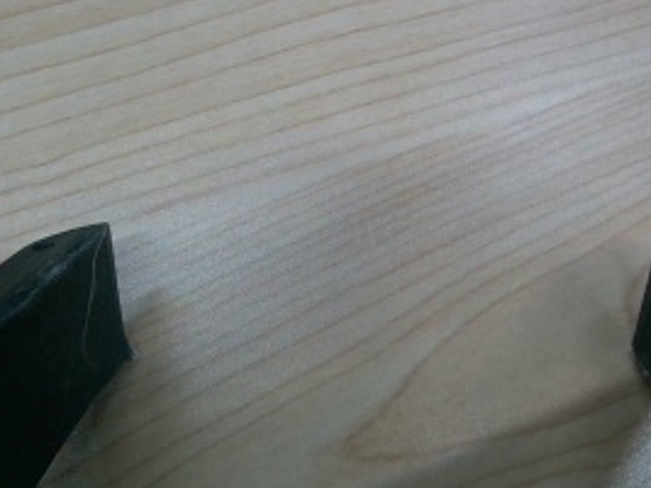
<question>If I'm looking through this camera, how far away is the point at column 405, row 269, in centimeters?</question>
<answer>I'd say 10.6 centimeters.</answer>
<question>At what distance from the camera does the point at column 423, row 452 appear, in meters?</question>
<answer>About 0.094 meters from the camera.</answer>
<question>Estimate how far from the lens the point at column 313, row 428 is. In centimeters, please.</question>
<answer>I'd say 9.6 centimeters.</answer>
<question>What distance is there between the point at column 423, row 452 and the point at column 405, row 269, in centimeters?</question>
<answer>Close to 3.4 centimeters.</answer>
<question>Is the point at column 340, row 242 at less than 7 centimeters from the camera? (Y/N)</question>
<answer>N</answer>
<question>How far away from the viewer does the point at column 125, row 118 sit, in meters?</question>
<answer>Somewhere near 0.120 meters.</answer>
